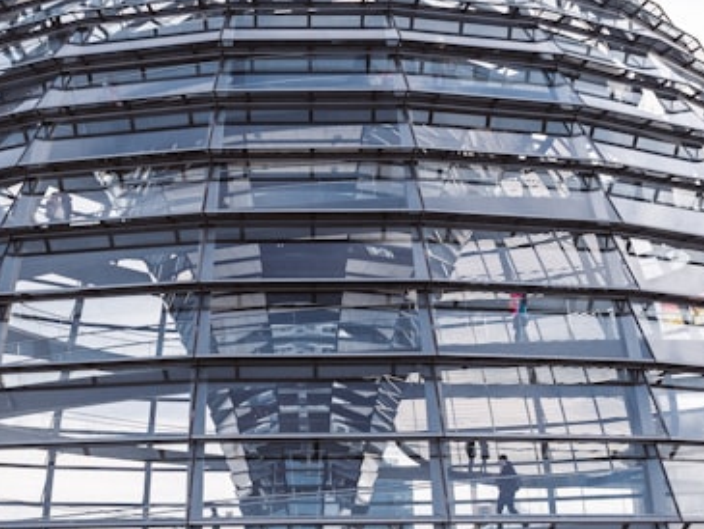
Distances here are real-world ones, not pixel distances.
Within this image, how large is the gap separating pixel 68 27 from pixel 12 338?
273 inches

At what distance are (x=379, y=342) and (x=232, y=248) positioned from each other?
8.79 ft

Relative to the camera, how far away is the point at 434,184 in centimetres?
1998

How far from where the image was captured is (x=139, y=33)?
22.2 meters

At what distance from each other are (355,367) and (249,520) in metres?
2.69

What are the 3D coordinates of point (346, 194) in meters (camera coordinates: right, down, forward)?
(-0.09, -1.08, 19.70)

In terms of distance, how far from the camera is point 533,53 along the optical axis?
72.8 ft

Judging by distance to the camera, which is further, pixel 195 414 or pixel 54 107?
pixel 54 107

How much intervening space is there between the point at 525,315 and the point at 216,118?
233 inches

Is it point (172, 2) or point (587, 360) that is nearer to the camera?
point (587, 360)

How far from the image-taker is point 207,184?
64.6ft

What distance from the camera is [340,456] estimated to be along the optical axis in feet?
55.9

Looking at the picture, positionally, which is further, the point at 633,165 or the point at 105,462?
the point at 633,165

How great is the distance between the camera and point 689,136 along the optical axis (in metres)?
22.6

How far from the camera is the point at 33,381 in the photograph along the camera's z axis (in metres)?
18.0

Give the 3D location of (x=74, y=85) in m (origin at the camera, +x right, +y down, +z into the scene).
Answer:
(-4.66, -3.00, 21.45)

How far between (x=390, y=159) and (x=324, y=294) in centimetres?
267

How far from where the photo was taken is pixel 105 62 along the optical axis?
2150cm

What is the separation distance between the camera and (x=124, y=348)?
1811 centimetres

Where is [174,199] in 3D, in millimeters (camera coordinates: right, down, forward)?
(-2694, -987, 19478)

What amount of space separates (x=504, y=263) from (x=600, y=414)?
268cm
